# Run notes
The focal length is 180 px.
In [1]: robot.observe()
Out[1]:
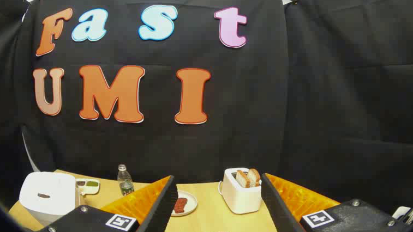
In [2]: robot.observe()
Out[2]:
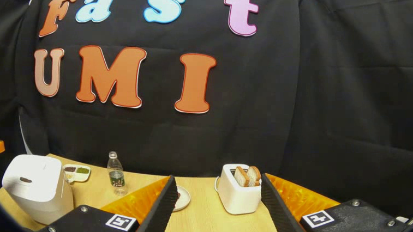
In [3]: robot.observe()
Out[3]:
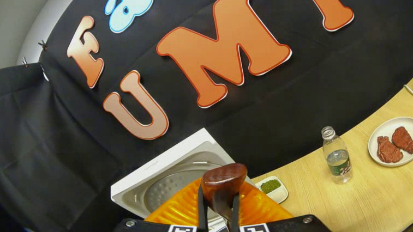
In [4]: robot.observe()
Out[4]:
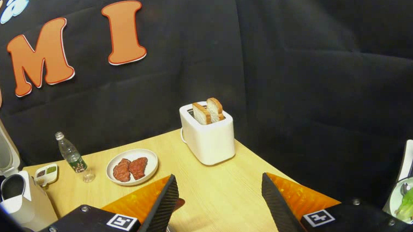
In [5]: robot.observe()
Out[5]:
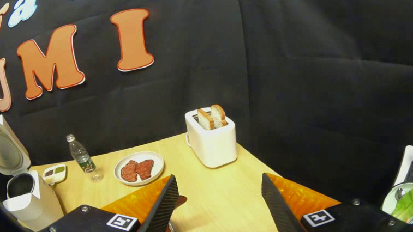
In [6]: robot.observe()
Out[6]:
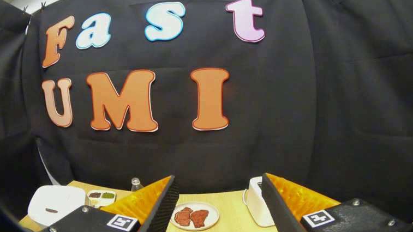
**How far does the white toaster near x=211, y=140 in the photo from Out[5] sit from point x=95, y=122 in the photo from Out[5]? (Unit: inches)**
approximately 21.6 inches

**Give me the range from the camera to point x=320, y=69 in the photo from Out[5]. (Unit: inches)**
approximately 20.4 inches

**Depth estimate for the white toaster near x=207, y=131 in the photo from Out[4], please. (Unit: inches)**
approximately 17.6 inches

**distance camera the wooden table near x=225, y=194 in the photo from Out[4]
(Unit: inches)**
approximately 15.6 inches

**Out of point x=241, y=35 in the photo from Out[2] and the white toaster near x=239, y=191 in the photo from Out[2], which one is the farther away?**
point x=241, y=35 in the photo from Out[2]

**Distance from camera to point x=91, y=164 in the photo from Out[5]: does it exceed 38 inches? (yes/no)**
no

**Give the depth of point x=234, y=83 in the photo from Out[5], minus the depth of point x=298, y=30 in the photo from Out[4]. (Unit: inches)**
14.1 inches

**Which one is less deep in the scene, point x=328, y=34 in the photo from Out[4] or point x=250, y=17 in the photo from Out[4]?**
point x=328, y=34 in the photo from Out[4]

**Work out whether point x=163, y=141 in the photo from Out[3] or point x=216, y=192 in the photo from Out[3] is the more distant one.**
point x=163, y=141 in the photo from Out[3]

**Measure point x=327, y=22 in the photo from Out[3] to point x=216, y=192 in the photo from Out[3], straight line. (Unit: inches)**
approximately 23.6 inches

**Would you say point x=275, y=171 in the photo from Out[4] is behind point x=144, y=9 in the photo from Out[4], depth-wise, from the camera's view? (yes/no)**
no

